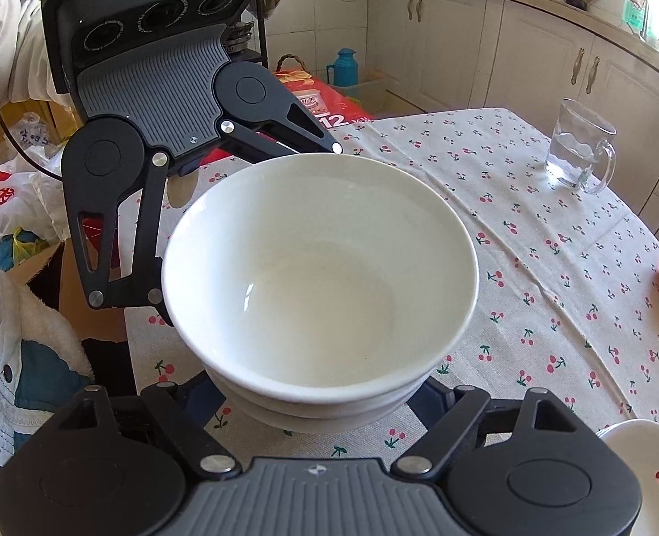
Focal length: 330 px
(1) Quick one: depth of the surface at (x=83, y=310) (centimeters)?
Solution: 43.3 cm
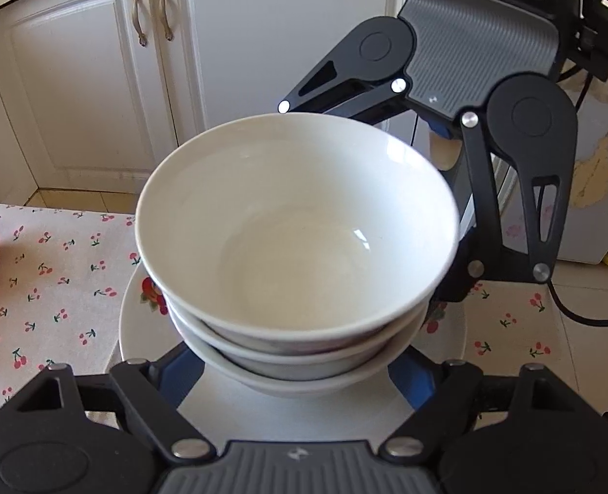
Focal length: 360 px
(2) Quick one: depth of the surface at (x=300, y=182) (centimeters)?
Solution: 15.6 cm
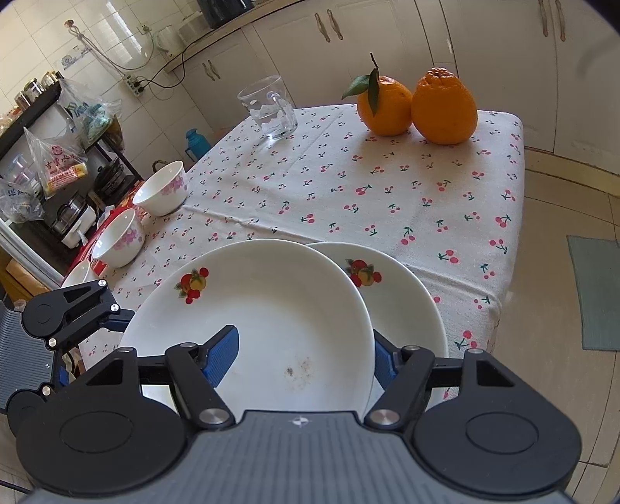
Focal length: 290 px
(3) Quick one: depth of the surface at (x=272, y=62) (centimeters)?
Solution: 112.7 cm
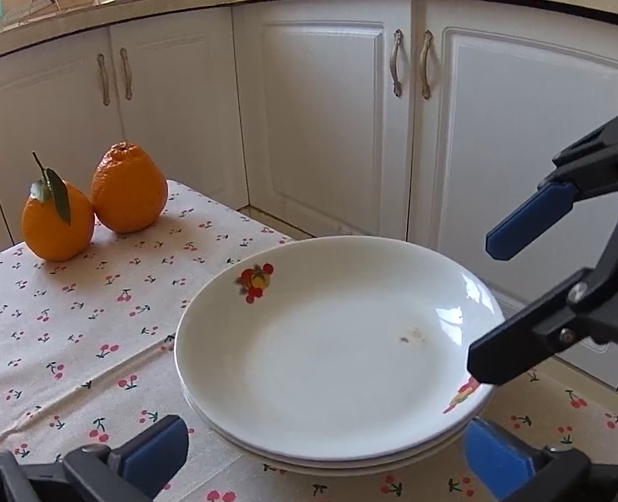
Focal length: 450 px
(4) Quick one: depth of the surface at (x=510, y=387) (centimeters)?
Solution: 24.6 cm
